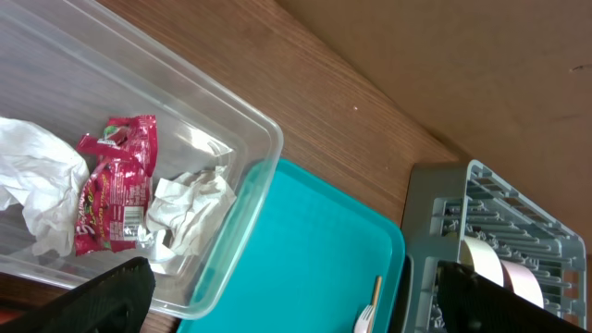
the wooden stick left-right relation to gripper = Right
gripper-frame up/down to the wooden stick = 29.2 cm down
